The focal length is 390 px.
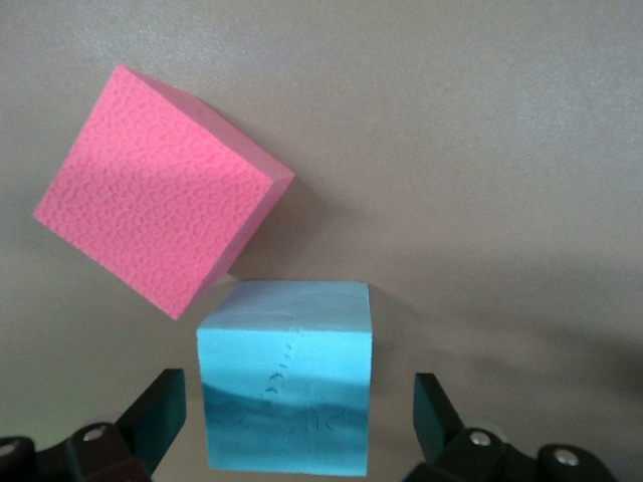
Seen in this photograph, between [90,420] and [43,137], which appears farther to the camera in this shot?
[90,420]

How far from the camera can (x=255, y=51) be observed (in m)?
0.168

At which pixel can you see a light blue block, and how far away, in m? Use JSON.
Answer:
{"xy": [285, 374], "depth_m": 0.132}

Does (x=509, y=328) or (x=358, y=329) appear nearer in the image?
(x=358, y=329)

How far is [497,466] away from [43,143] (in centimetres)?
22.2

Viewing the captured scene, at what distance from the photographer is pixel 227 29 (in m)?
0.167

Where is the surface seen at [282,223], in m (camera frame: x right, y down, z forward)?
(-0.020, -0.010, 0.183)

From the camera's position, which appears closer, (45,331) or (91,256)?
(91,256)

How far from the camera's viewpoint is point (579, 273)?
0.179 m

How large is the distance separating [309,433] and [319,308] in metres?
0.044

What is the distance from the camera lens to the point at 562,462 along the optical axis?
93mm

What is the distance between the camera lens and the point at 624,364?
7.29 inches

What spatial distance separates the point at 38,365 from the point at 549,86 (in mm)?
287

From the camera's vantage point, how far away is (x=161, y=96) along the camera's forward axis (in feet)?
0.386

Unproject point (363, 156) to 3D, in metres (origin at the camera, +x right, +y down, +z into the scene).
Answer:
(0.017, -0.040, 0.174)

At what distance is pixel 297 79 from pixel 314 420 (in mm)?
137

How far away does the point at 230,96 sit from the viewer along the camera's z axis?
172 mm

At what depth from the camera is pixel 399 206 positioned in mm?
178
